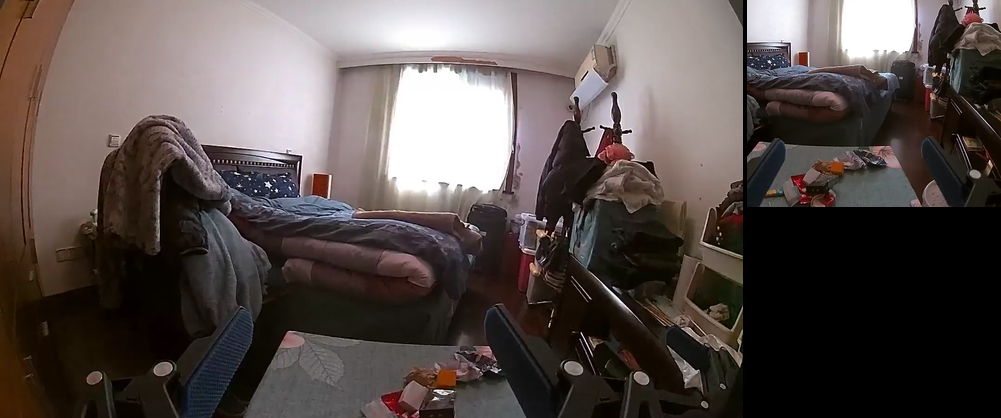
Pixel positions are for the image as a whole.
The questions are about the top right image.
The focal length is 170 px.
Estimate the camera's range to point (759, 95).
Looks like 96.1 cm.

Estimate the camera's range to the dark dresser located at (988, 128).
Looks like 61.2 cm.

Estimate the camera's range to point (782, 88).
Looks like 91.5 cm.

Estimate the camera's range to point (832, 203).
Looks like 36.3 cm.

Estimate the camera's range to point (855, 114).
Looks like 90.7 cm.

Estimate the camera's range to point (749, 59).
Looks like 182.6 cm.

